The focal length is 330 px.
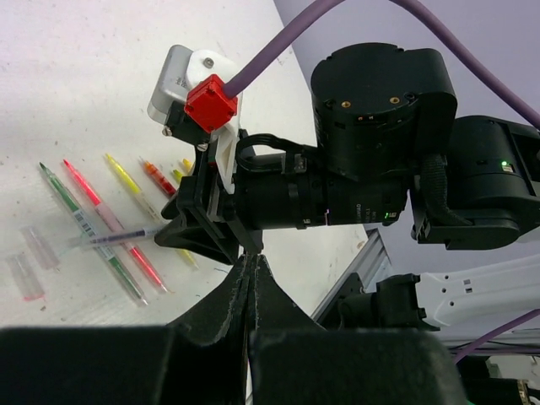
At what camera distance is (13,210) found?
0.24 metres

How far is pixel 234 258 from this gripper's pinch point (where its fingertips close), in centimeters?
12.5

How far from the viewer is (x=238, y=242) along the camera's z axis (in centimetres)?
26.4

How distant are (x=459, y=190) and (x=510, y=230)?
1.48 inches

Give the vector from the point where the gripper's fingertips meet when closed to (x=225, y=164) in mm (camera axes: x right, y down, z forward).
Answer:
(-21, -48, 44)

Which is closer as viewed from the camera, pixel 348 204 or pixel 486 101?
pixel 348 204

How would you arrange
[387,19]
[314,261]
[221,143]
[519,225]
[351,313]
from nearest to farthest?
[221,143] → [519,225] → [351,313] → [314,261] → [387,19]

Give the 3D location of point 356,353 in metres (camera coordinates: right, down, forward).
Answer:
(0.008, 0.015, 0.032)

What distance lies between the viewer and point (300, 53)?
0.75m

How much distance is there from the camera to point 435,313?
42.4 centimetres

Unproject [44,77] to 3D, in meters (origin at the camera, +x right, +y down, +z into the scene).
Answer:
(-0.200, -0.111, 0.281)

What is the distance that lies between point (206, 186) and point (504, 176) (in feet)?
0.60

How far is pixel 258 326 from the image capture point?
0.07 m

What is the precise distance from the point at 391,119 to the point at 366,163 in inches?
1.26

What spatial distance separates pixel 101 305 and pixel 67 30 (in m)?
0.26

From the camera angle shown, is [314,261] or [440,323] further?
[314,261]

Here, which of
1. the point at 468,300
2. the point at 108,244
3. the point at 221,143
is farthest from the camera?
the point at 468,300

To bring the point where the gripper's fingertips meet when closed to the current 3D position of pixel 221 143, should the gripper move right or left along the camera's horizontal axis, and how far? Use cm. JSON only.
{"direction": "left", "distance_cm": 2.1}

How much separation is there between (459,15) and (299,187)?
1.969ft

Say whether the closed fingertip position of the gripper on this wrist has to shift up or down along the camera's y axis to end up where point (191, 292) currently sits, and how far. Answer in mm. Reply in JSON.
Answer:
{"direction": "down", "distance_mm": 66}

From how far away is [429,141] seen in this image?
0.18m

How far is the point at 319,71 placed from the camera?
0.556ft

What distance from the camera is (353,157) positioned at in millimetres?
179

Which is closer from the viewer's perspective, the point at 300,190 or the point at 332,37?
the point at 300,190

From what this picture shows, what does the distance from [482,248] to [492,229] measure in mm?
24

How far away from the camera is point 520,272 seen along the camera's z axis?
14.80 inches

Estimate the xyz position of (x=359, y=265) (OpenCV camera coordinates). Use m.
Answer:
(0.169, 0.121, 0.662)
